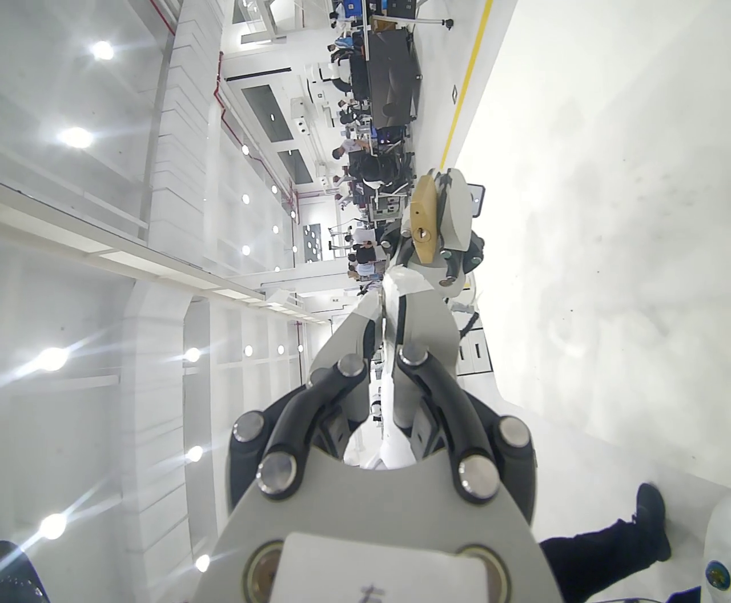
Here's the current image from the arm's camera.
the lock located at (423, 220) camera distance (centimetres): 17
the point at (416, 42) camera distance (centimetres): 347
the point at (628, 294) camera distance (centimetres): 26
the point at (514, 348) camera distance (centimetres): 53
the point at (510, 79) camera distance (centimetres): 41
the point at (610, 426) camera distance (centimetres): 30
